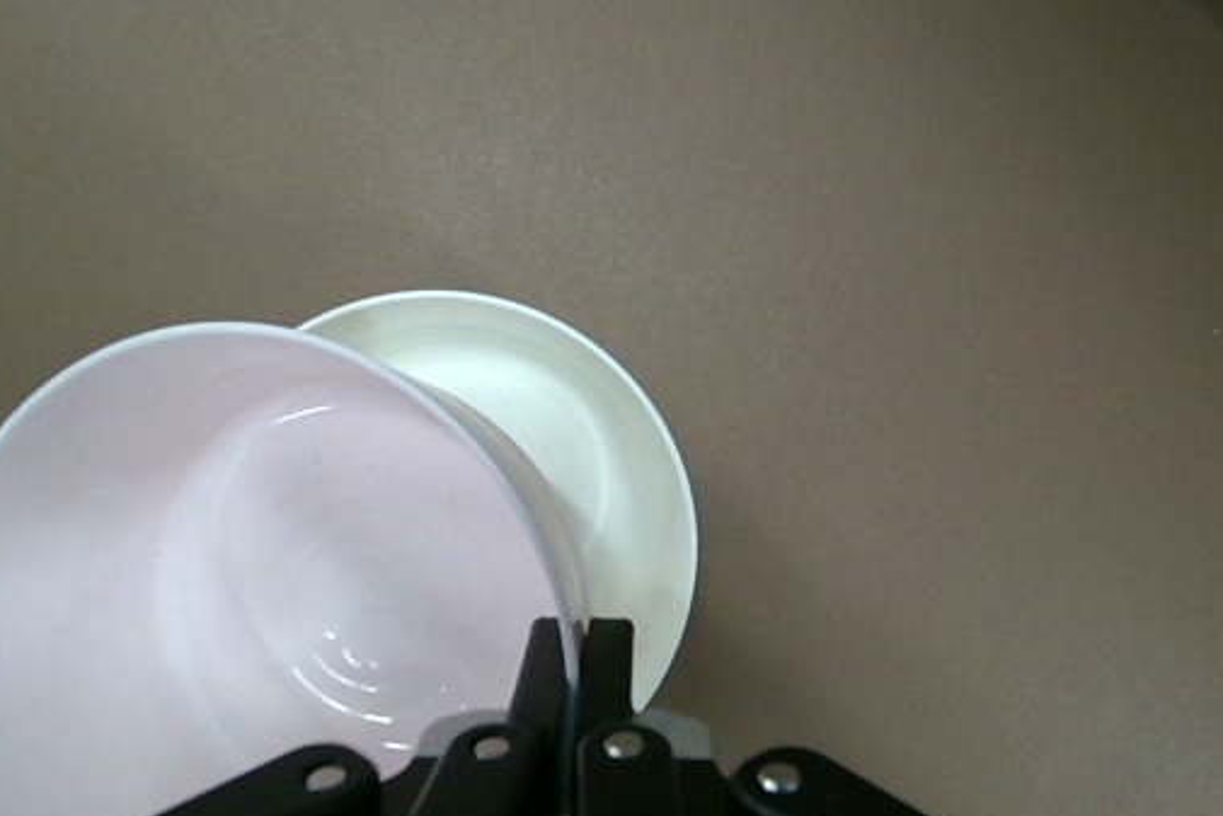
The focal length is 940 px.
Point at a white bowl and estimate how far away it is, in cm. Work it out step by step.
Position in the image: (587, 454)
Edge pixels: (415, 292), (692, 609)
Size in the image = sqrt((692 - 415)^2 + (609 - 292)^2) = 421 px
Actual size: about 10.7 cm
Distance = focal length * actual size / size in the image = 940 * 10.7 / 421 = 23.9 cm
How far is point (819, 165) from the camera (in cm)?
26.6
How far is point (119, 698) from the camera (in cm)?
16.9
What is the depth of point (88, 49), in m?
0.251
